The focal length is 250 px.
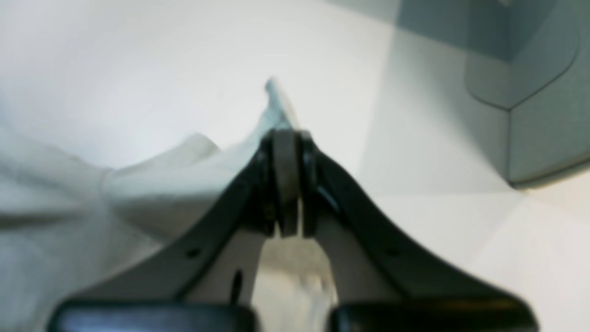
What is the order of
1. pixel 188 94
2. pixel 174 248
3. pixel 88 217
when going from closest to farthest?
pixel 174 248, pixel 88 217, pixel 188 94

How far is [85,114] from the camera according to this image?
0.23 meters

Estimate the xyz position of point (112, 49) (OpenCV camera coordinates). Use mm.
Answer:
(-194, -124, 265)

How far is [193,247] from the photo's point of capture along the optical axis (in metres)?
0.06

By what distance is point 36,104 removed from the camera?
23.0cm

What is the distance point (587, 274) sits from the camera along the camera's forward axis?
25.3 centimetres

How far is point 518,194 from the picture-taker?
274 mm

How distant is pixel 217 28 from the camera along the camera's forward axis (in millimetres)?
297

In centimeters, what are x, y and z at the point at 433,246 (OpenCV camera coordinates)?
(13.0, 7.6, 23.8)

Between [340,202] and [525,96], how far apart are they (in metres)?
0.36

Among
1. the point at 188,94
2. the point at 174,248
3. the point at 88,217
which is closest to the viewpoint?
the point at 174,248

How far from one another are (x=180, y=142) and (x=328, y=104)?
0.16 metres

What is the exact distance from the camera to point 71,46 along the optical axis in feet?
0.85

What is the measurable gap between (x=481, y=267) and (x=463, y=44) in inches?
11.64

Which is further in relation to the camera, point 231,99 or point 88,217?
point 231,99

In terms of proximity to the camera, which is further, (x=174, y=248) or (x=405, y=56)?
(x=405, y=56)

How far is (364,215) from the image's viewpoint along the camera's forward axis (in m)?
0.07

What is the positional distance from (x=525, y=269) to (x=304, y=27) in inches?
14.07

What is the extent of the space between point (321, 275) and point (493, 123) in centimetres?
27.8

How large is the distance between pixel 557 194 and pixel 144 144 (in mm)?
442

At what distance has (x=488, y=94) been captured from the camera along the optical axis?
12.55 inches

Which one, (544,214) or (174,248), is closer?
(174,248)

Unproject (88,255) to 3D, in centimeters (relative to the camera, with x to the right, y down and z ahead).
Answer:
(-15.1, 6.4, 18.2)
